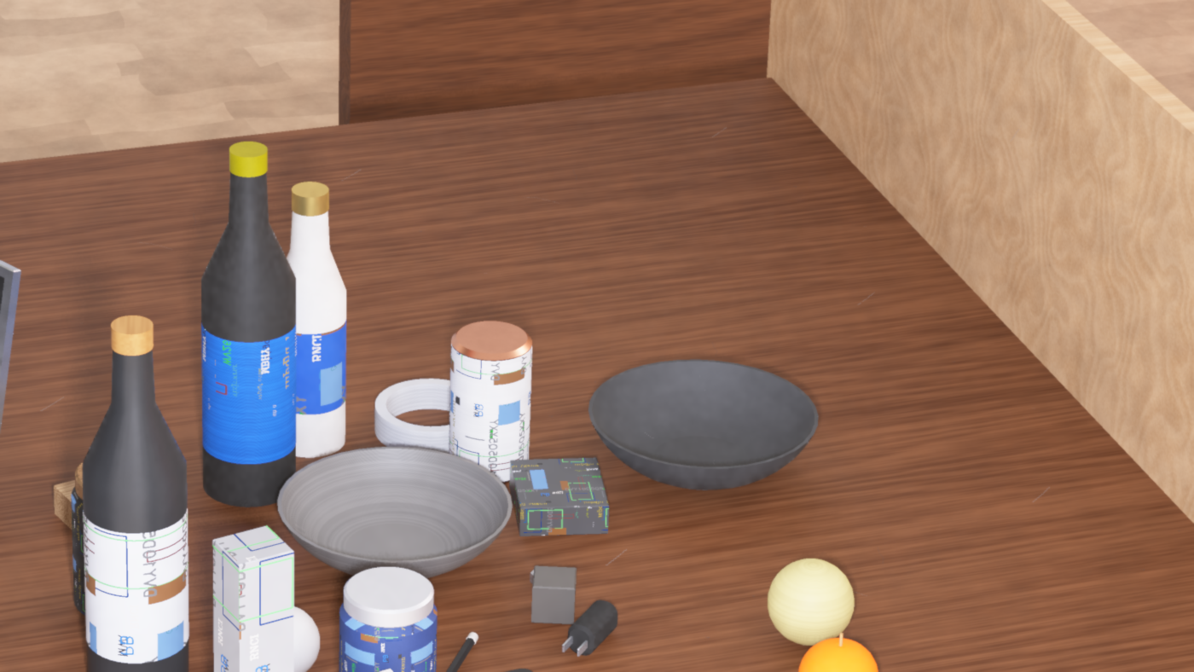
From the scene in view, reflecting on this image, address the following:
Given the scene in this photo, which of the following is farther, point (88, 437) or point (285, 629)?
point (88, 437)

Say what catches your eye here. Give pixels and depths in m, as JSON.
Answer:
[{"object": "bowl", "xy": [703, 422], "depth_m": 3.462}, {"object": "can", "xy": [490, 395], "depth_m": 3.326}]

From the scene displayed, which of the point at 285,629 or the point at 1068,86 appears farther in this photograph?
the point at 1068,86

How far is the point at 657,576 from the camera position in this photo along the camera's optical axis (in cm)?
324.8

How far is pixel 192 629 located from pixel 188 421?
0.335m

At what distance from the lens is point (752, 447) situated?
135.16 inches

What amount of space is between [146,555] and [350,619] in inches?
6.29

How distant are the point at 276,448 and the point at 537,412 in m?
0.274

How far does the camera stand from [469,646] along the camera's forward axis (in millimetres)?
3132

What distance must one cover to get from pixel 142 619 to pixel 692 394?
2.093 feet

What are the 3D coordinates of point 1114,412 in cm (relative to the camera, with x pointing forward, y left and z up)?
(347.2, -43.8, -6.5)

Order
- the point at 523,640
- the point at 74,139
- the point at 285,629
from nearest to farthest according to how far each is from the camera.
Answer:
the point at 285,629
the point at 523,640
the point at 74,139

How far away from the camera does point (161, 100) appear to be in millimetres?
5520

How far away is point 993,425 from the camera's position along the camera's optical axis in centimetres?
349.4

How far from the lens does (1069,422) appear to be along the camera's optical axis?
11.492 ft

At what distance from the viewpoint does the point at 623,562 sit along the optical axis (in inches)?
128.58

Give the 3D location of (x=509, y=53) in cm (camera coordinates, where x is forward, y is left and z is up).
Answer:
(448.2, 9.5, 30.9)

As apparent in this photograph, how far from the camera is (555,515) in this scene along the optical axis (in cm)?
329.1
